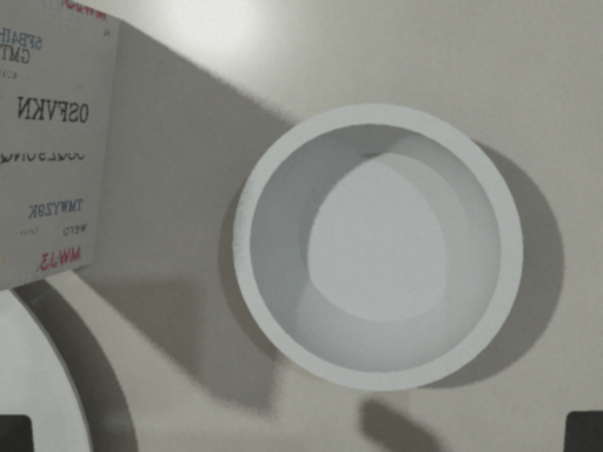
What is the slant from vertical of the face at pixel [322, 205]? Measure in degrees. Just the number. 90
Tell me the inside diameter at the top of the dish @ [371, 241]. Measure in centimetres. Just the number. 6.3
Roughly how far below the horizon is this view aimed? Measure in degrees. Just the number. 72
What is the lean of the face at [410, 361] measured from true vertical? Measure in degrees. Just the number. 8
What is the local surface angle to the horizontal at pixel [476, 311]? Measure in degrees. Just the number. 78
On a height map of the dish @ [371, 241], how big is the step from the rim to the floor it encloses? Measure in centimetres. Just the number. 2.1
